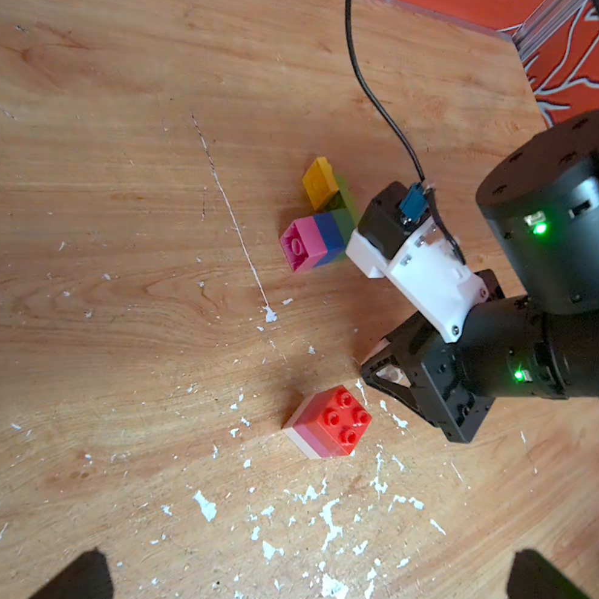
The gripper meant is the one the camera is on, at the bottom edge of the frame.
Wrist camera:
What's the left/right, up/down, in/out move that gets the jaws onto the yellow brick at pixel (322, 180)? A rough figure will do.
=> Right 14 mm, up 44 mm, forward 314 mm.
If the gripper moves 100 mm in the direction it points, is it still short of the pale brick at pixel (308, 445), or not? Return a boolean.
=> True
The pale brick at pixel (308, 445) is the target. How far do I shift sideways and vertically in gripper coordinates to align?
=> Right 1 mm, down 109 mm.
